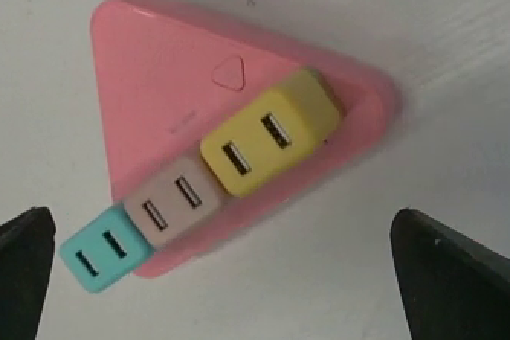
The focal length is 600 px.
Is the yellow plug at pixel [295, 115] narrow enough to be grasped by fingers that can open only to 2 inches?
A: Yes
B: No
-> A: Yes
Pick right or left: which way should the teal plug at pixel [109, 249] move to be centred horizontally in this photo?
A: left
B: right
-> B: right
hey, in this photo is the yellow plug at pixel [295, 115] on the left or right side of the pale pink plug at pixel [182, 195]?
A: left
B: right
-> B: right
